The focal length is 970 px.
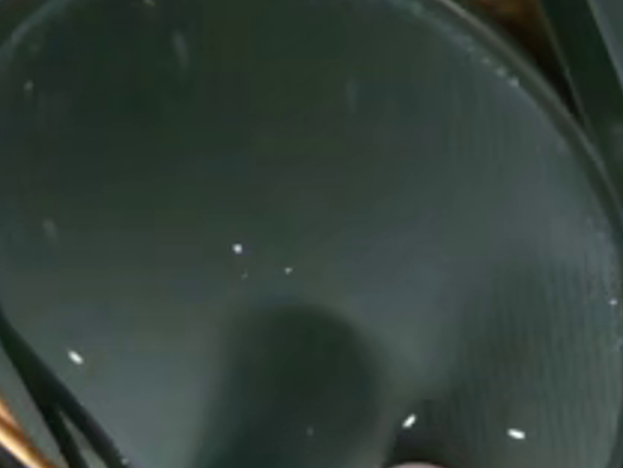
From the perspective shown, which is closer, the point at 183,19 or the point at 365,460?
the point at 183,19

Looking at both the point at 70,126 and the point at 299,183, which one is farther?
the point at 70,126

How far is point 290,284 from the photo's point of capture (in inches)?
16.37

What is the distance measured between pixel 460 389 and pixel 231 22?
17.6cm

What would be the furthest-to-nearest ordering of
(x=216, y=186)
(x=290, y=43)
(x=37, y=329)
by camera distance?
(x=37, y=329), (x=216, y=186), (x=290, y=43)

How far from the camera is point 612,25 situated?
0.331m

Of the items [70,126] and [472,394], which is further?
[70,126]

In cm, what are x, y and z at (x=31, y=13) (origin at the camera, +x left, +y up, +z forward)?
(11.7, 9.4, 42.0)

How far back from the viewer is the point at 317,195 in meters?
0.398

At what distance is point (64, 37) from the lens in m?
0.421

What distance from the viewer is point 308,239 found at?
15.99 inches

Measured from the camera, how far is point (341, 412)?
0.426 meters

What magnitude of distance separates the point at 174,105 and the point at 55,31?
0.062 metres

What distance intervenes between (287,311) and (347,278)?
33mm

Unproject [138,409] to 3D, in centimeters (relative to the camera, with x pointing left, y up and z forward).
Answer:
(7.8, -8.1, 47.0)

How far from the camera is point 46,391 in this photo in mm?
489

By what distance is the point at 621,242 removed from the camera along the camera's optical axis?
1.155ft

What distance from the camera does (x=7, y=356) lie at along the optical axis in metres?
0.491

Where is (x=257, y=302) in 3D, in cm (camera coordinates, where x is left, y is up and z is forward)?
(2.2, -2.9, 42.6)

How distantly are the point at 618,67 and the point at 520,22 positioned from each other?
3.9cm

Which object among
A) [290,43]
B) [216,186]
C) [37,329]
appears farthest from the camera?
[37,329]

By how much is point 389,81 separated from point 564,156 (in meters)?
0.073

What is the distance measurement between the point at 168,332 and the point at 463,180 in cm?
15.8
